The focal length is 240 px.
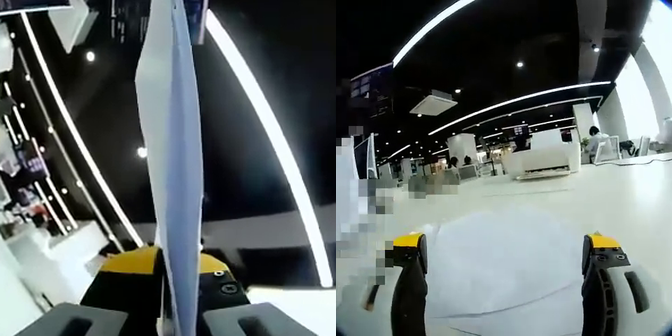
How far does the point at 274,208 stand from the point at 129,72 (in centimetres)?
244.0

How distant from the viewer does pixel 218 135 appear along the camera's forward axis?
2577 millimetres

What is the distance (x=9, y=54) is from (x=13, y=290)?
6.725 meters

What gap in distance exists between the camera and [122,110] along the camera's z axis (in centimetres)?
333.6

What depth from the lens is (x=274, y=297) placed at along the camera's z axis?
2726 millimetres

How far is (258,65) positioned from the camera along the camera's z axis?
6.388ft

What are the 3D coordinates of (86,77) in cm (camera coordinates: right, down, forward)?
(-131.5, -143.5, 350.4)

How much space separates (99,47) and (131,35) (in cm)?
294.3

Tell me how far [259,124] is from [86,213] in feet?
16.588

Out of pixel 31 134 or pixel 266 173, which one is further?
pixel 31 134

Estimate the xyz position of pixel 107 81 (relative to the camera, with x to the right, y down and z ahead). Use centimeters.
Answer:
(-89.1, -125.9, 325.5)

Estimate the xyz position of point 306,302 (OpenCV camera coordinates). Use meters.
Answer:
(1.751, 1.770, 2.305)

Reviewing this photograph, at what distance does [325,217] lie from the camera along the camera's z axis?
206.2 centimetres

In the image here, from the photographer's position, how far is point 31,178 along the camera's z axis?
287.6 cm

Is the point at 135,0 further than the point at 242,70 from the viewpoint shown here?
No

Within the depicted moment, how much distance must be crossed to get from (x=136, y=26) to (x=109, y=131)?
3319 mm

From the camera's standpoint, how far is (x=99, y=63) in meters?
3.182

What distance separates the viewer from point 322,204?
203.7cm

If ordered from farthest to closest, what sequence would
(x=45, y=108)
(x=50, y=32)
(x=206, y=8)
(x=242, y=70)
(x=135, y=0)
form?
(x=45, y=108), (x=50, y=32), (x=242, y=70), (x=206, y=8), (x=135, y=0)

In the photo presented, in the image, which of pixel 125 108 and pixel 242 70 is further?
pixel 125 108

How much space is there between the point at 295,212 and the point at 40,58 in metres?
5.130

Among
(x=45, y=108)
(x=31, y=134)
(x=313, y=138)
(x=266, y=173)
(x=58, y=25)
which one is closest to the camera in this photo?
(x=313, y=138)

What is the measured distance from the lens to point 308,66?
5.442ft
